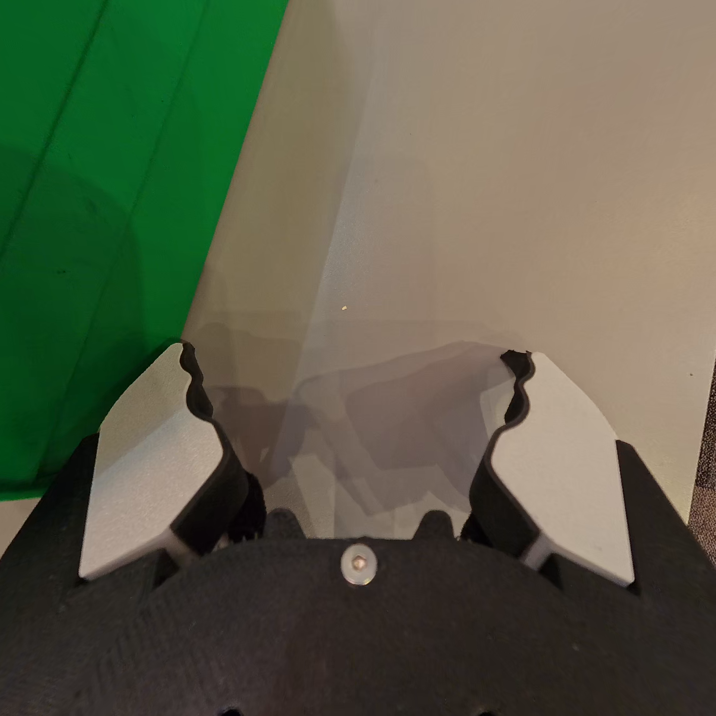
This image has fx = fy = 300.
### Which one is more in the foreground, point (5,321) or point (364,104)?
Point (5,321)

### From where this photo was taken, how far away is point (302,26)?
~15.4 centimetres

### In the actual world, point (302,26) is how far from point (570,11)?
~14.0 centimetres

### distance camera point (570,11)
~15.7 centimetres

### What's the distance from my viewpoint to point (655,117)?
~15.0 centimetres

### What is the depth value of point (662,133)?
~14.9 centimetres

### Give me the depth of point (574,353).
~13.6 centimetres

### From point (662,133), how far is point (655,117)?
~0.9 centimetres

